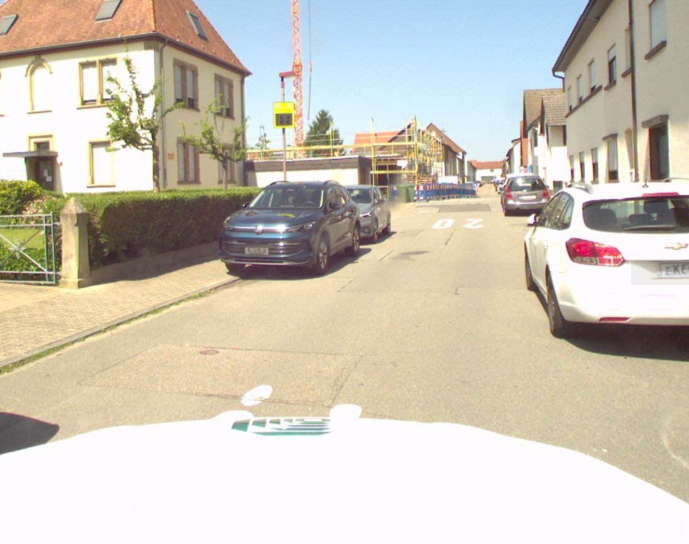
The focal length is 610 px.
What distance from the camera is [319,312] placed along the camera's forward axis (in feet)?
25.1

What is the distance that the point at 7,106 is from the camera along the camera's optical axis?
2548cm

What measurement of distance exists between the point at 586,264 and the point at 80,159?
24.1 metres

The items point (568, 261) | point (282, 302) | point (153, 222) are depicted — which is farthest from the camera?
point (153, 222)

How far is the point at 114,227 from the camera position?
9.47 meters

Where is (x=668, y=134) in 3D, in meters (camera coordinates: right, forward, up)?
(7.12, 14.32, 3.10)

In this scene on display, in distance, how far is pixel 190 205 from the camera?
1196cm

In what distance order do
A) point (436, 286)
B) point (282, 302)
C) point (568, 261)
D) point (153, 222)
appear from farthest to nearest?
1. point (153, 222)
2. point (436, 286)
3. point (282, 302)
4. point (568, 261)

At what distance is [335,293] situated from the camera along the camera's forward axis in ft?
29.8

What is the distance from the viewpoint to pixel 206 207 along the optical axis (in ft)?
41.6

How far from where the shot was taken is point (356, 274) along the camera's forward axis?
35.6ft

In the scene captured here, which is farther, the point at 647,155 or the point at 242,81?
the point at 242,81

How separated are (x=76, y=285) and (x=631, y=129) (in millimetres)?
16488

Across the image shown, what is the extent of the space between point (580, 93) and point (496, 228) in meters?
13.0

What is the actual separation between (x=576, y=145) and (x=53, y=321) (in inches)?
1126

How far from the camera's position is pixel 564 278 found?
19.2 ft

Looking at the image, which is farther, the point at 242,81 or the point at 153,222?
the point at 242,81

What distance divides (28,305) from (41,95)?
2137cm

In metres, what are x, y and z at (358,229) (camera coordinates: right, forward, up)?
(0.22, 13.87, 0.97)

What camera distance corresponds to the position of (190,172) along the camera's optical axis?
2743 centimetres

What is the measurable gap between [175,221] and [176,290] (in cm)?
275

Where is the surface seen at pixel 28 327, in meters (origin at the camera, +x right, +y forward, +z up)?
(-3.63, 6.71, -0.64)

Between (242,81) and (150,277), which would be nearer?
(150,277)
